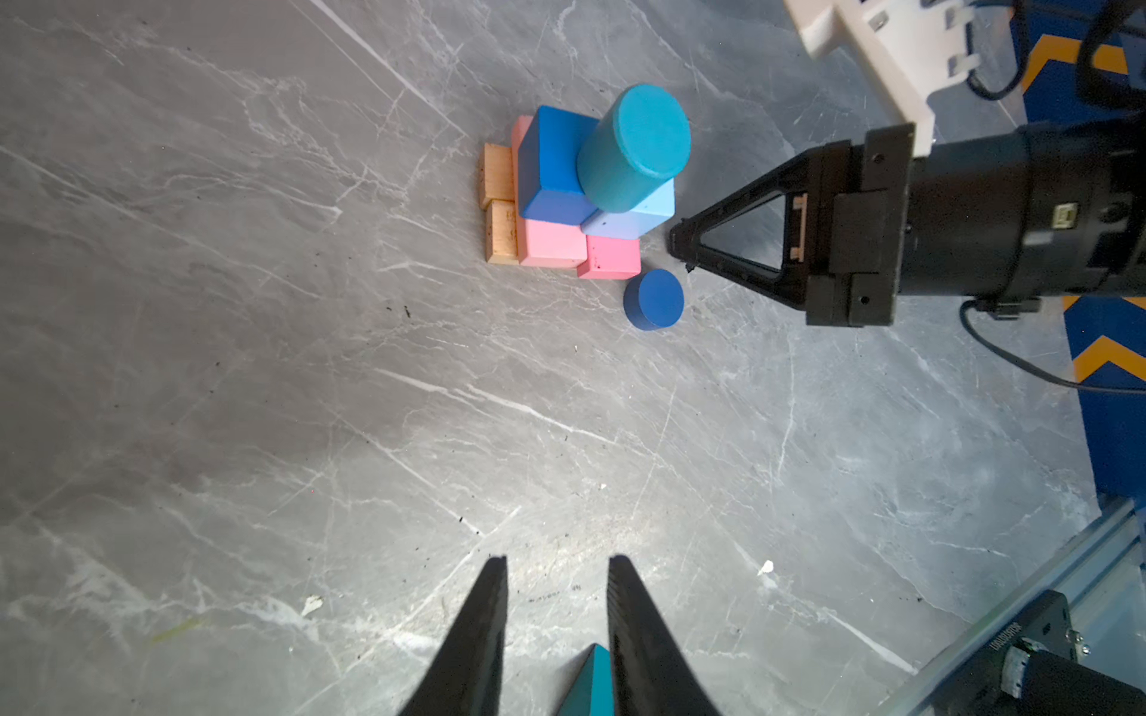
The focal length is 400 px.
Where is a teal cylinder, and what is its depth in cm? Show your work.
Location: (634, 153)
Endpoints: (599, 124), (671, 178)
Size in the image = √((671 - 599)² + (178 - 124)²) = 90 px
Actual size ≈ 2.9 cm
Distance from the camera = focal length · actual size / size in the image = 400 · 2.9 / 90 = 12.9 cm
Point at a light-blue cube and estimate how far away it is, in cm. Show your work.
Location: (630, 225)
Endpoints: (592, 235), (674, 200)
Size in the image = √((674 - 592)² + (235 - 200)²) = 89 px
Actual size ≈ 3.7 cm
Distance from the camera = focal length · actual size / size in the image = 400 · 3.7 / 89 = 16.6 cm
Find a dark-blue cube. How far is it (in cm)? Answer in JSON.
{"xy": [551, 197], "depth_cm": 15.5}
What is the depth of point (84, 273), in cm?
14.4
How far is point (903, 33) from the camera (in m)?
0.15
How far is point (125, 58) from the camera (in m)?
0.15
